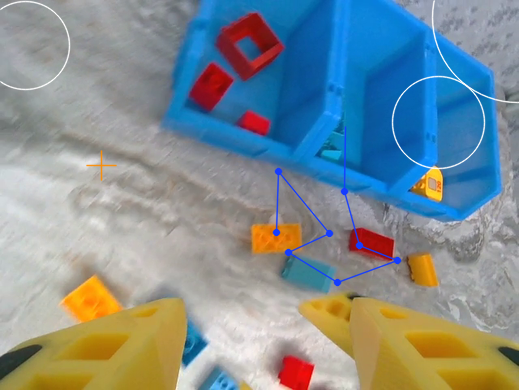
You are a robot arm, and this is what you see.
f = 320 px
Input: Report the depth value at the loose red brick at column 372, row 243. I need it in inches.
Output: 17.2
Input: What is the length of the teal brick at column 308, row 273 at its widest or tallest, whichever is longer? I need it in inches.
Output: 2.4
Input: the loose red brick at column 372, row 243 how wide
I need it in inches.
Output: 1.3
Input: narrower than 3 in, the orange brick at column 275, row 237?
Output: Yes
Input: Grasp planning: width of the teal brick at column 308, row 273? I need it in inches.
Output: 1.4
